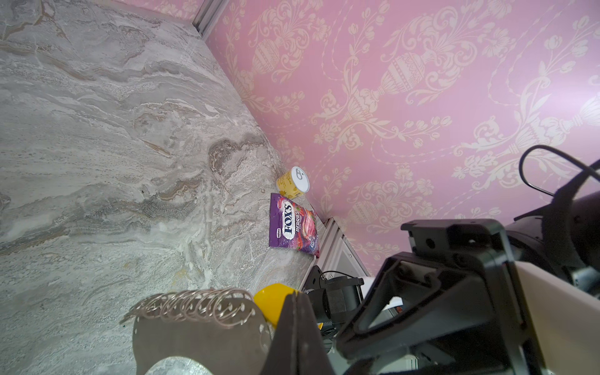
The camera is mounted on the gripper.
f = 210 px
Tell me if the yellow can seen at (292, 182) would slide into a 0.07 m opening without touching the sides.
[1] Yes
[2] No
[2] No
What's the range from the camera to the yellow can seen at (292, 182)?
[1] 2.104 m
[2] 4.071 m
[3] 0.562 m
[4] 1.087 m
[3] 0.562 m
